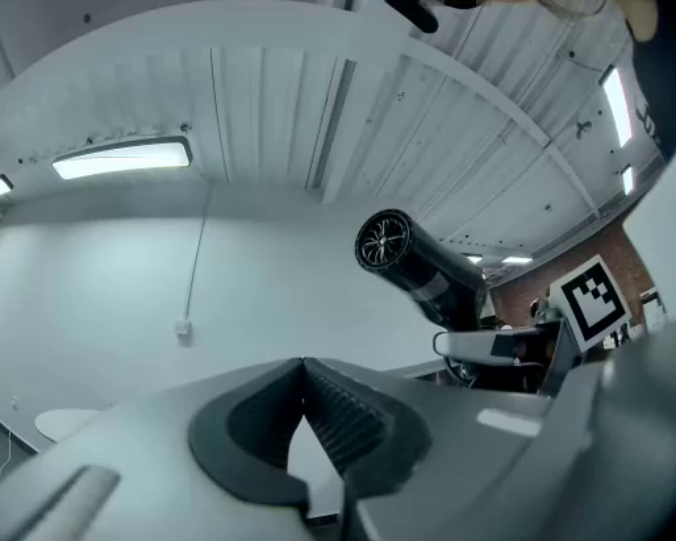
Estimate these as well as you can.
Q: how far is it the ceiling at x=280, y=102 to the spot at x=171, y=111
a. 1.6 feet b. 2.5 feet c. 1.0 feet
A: b.
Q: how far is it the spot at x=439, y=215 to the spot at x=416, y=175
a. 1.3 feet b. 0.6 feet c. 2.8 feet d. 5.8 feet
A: c.
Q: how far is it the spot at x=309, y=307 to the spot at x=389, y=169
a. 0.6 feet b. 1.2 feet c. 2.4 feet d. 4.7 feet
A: d.
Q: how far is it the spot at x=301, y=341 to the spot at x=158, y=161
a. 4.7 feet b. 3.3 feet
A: a.
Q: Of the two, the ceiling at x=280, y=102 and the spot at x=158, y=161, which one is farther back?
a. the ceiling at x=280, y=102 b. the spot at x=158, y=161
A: a.
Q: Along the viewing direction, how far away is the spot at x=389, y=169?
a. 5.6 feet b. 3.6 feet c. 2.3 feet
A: a.
